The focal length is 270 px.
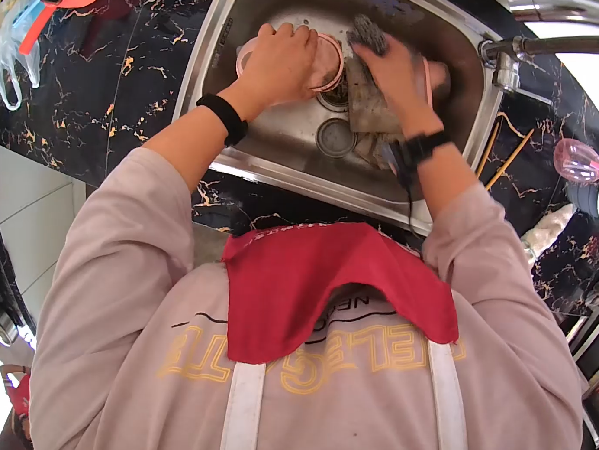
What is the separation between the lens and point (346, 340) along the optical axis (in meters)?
0.164

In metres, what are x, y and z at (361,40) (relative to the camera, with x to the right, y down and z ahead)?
(0.084, -0.267, 0.310)

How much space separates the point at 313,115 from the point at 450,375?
0.529 metres

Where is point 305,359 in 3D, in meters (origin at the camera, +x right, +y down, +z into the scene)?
(0.003, 0.093, 0.168)

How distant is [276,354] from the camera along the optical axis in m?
0.159

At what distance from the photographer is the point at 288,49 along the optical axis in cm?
28.8

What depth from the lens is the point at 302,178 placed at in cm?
39.7

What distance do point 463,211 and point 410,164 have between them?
0.318 ft

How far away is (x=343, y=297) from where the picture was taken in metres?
0.209

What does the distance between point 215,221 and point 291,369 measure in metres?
0.330

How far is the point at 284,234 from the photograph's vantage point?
327mm

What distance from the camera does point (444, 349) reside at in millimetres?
149

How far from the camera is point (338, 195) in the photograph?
398 millimetres

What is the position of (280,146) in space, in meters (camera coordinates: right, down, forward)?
(-0.044, -0.172, 0.566)

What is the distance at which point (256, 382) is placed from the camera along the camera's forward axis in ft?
0.455

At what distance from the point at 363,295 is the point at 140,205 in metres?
0.201
